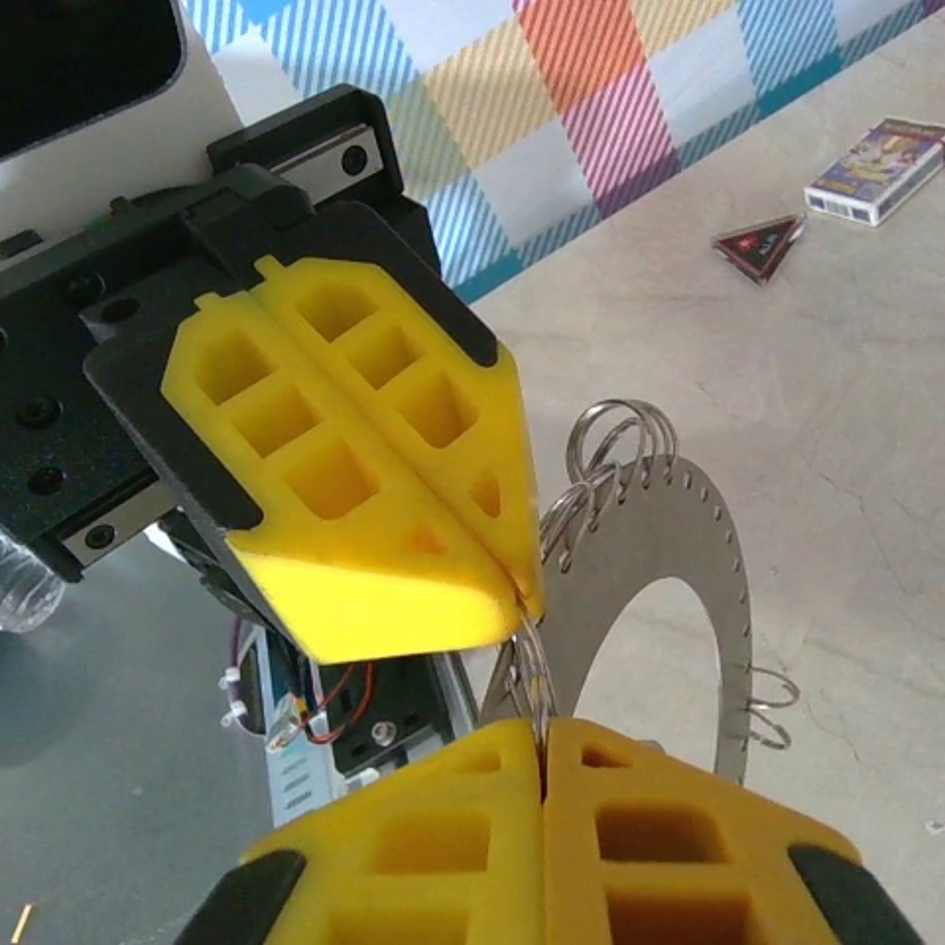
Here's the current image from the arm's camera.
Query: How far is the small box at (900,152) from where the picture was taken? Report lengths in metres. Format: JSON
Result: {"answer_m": 0.529}
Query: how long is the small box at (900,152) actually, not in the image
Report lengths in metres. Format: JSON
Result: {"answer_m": 0.093}
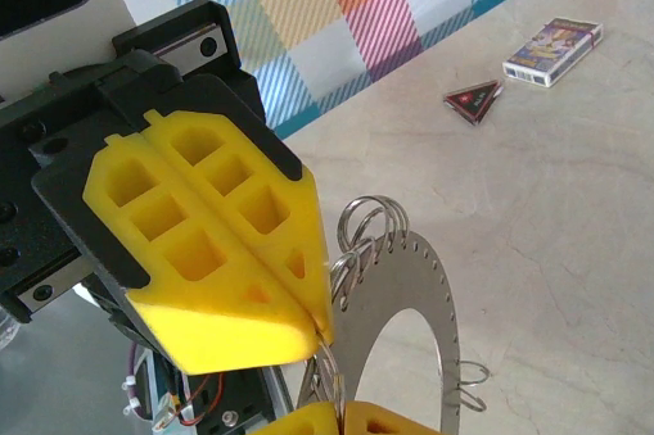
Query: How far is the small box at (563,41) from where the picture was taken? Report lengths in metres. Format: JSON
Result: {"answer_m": 0.534}
